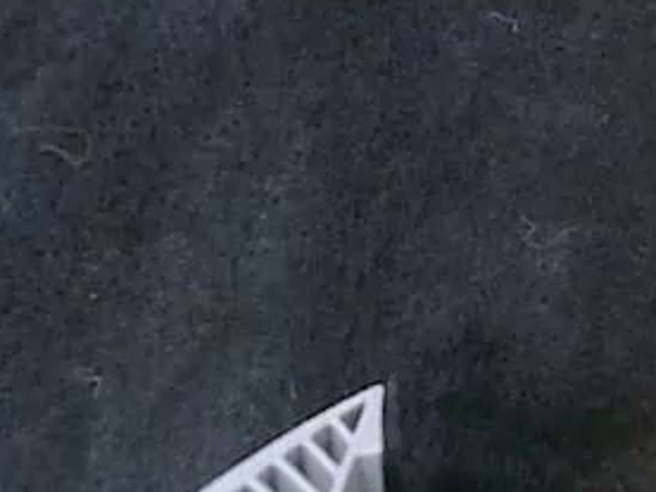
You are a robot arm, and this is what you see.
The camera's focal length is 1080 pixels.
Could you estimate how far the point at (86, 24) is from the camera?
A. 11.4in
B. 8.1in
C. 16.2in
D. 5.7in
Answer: D
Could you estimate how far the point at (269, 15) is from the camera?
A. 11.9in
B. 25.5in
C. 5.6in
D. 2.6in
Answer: C
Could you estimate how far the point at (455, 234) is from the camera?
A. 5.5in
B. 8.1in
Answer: A
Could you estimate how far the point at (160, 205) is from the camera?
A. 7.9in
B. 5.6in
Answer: B
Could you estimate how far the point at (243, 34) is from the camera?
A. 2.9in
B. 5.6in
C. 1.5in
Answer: B
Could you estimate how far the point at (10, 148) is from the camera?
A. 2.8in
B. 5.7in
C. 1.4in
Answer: B
